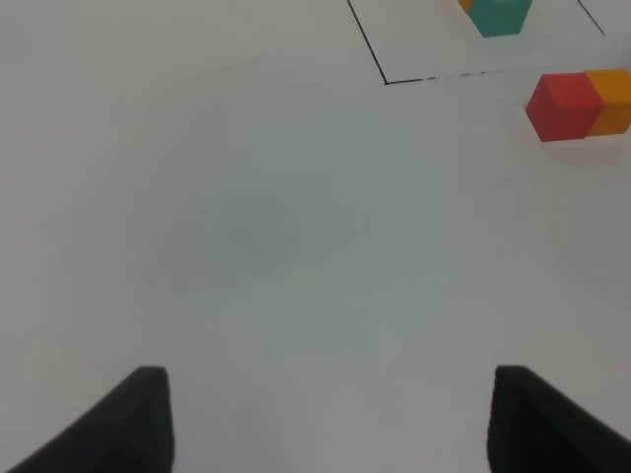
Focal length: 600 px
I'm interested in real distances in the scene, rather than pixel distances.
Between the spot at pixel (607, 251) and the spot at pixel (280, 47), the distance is 33 centimeters.
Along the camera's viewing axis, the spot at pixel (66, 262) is 40 centimeters out.
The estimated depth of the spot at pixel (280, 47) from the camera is 55 centimeters.
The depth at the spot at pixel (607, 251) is 43 centimeters.
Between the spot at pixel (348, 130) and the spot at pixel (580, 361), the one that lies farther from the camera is the spot at pixel (348, 130).
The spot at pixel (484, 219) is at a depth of 44 centimeters.
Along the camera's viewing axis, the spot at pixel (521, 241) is 43 centimeters out.
